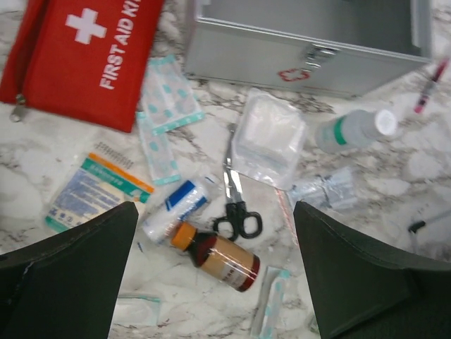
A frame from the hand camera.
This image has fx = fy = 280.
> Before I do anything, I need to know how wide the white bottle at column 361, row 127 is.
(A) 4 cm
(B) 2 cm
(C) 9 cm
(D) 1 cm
(A)
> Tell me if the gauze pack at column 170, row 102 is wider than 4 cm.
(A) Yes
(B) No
(A)
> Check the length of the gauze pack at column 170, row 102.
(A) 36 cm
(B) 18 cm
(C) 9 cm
(C)
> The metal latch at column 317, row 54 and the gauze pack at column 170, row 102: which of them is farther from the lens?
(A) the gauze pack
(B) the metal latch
(A)
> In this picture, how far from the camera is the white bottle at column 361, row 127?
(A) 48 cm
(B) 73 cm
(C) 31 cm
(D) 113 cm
(C)
